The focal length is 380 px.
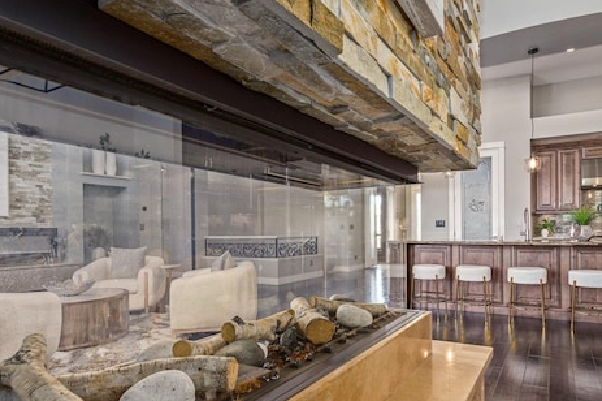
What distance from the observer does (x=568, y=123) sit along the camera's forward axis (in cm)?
599

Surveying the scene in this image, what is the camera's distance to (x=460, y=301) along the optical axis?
16.8ft

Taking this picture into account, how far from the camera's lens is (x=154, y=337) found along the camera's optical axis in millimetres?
780

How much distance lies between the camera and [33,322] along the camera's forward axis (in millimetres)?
614

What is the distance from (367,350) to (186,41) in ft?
3.11

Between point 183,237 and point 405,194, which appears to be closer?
point 183,237

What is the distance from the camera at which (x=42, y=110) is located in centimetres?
62

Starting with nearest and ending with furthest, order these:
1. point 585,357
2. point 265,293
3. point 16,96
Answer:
1. point 16,96
2. point 265,293
3. point 585,357

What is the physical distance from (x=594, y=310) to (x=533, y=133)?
10.5ft

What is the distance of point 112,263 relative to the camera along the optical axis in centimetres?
69

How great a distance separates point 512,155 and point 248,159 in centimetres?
657

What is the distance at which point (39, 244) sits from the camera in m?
0.61

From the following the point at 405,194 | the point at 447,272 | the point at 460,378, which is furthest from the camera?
the point at 447,272

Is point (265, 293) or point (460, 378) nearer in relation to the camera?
point (265, 293)

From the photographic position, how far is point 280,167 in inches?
45.4

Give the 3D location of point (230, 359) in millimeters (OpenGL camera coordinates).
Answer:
(-140, -326, -781)

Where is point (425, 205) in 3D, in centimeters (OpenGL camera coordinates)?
(241, -9, -712)

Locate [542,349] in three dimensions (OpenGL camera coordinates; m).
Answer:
(2.34, -1.44, -3.41)

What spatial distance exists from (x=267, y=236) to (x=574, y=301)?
4775mm

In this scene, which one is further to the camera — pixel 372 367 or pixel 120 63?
pixel 372 367

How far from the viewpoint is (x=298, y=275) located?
1.27 meters

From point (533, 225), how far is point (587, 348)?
11.3 feet

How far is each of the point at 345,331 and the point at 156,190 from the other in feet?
2.66
